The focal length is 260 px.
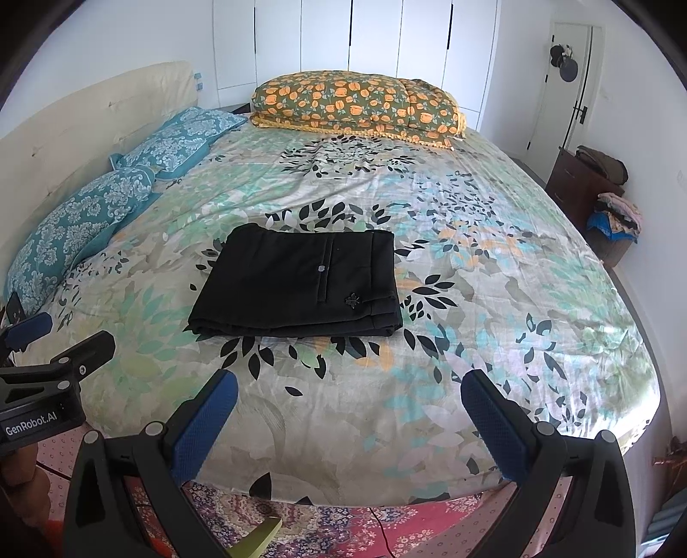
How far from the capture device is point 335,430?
0.903 feet

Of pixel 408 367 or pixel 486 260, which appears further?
pixel 486 260

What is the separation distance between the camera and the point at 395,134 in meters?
0.931

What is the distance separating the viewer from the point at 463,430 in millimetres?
269

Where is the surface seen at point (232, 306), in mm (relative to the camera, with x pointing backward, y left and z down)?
(-331, 156, 15)

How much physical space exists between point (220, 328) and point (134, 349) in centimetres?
18.0

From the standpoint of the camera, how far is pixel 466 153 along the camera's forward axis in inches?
36.51

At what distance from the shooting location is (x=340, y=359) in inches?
13.34

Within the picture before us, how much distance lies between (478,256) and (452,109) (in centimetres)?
78.0

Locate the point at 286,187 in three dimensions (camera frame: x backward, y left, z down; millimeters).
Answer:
(-653, 165, -289)

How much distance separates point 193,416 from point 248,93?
2309 mm

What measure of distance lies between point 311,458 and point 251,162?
2.868 feet

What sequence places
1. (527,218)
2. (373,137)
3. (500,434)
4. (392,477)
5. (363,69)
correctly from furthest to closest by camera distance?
1. (363,69)
2. (373,137)
3. (527,218)
4. (392,477)
5. (500,434)

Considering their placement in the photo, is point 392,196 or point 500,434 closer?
point 500,434

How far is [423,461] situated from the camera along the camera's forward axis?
24.7 cm

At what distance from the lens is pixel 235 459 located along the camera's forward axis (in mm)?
241

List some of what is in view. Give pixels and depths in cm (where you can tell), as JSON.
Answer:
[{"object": "patterned rug", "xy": [344, 528]}, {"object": "floral bedspread", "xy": [494, 275], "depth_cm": 46.0}, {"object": "orange floral folded quilt", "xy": [357, 105], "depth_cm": 85.4}]

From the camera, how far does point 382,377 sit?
32.4 centimetres
